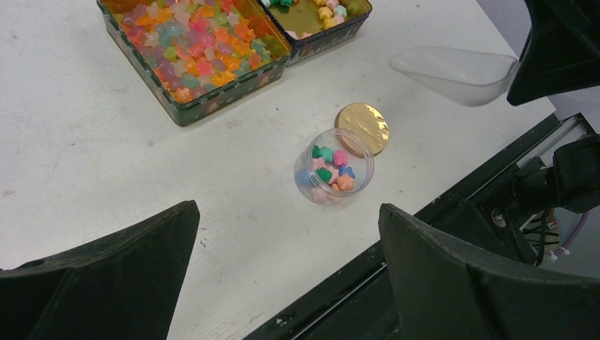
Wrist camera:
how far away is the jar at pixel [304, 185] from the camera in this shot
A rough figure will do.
38 centimeters
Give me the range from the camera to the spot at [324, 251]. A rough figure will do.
38 centimeters
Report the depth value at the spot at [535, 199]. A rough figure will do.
47 centimeters
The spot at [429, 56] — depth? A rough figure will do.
31 centimeters
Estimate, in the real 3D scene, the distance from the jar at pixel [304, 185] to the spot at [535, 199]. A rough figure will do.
37 centimeters
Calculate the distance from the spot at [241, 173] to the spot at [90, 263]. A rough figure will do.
30 centimeters
